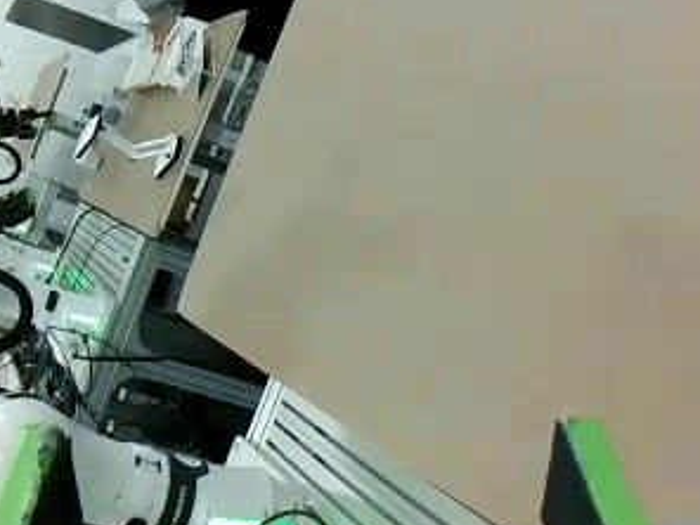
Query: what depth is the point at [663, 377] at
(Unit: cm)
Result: roughly 47.5 cm
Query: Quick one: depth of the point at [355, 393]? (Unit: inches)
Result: roughly 29.3 in
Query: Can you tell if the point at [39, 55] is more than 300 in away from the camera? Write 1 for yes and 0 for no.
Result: 0
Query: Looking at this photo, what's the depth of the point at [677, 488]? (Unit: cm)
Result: roughly 44.1 cm
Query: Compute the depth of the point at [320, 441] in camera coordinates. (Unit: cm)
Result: roughly 104.4 cm
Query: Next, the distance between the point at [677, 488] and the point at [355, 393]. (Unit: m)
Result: roughly 0.352 m
